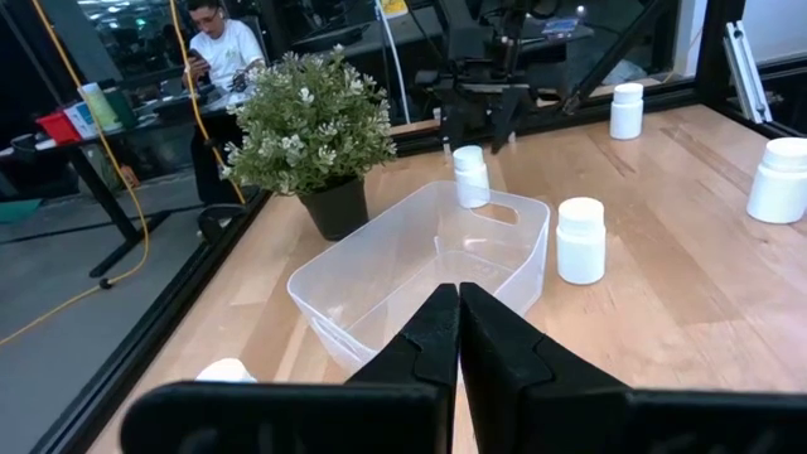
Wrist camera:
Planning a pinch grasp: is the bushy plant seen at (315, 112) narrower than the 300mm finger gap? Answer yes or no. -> yes
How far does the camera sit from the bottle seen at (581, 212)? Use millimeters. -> 340mm
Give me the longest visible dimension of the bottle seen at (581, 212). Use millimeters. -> 77mm
